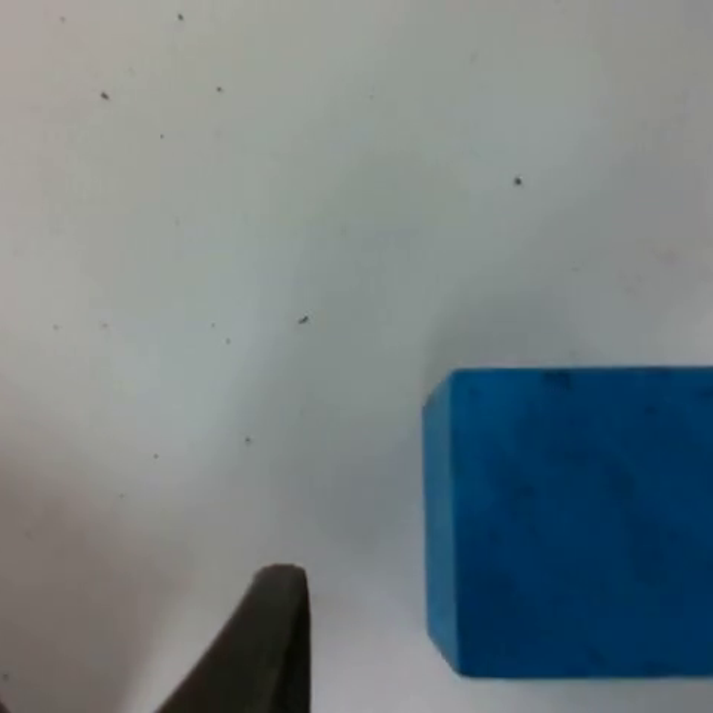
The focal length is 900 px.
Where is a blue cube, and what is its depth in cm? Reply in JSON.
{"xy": [596, 520], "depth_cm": 14.6}
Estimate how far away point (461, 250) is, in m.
0.205
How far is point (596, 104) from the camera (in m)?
0.212
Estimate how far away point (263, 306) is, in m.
0.201
